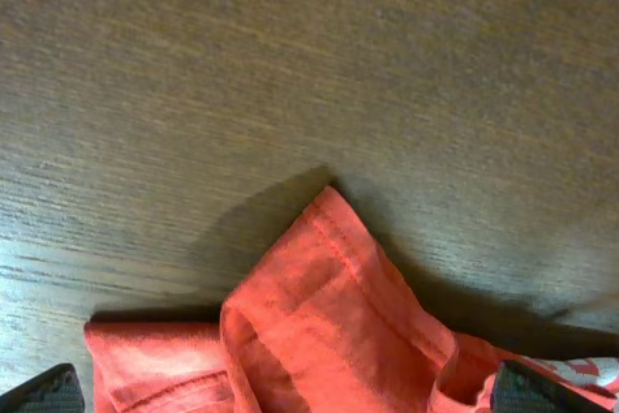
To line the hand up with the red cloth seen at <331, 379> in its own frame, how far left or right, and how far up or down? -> In the gripper's own frame, pointing the fingers straight at the red cloth seen at <331, 379> calls for a shift of 1.7 cm to the right and 5.8 cm down.
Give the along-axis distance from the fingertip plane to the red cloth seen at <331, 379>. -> In the gripper's forward direction, the gap from the tips to the red cloth seen at <331, 379> measures 6.0 cm.
